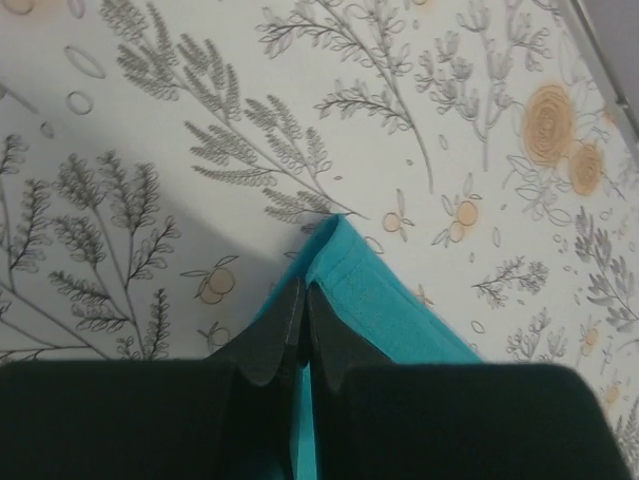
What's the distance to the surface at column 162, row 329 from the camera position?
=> Depth: 136 mm.
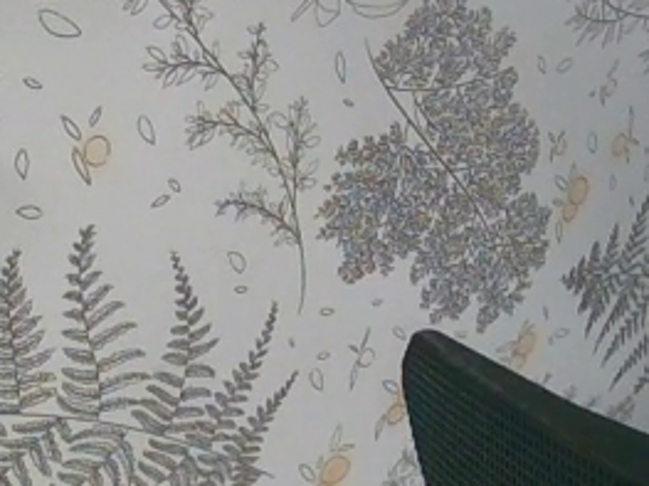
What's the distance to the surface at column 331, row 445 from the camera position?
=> Depth: 324 mm.
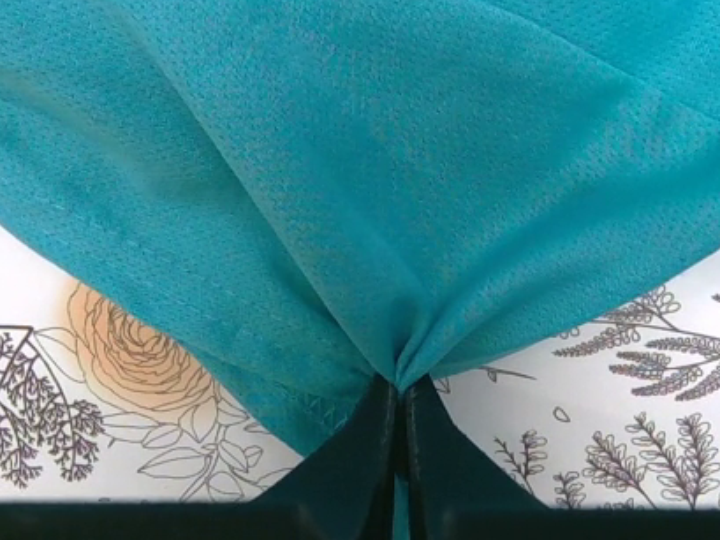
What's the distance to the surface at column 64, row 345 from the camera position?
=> Depth: 164 mm.
